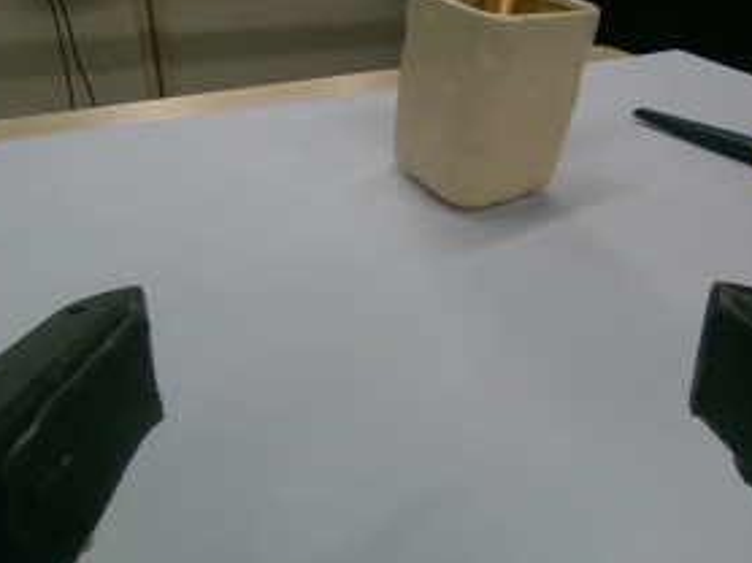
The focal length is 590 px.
Query: The cup at [490, 63] is how far from the camera? I need it in inches.
Result: 11.1 in.
Query: From this photo, how wide is the cup at [490, 63]? I need it in inches.
Result: 3.8 in.
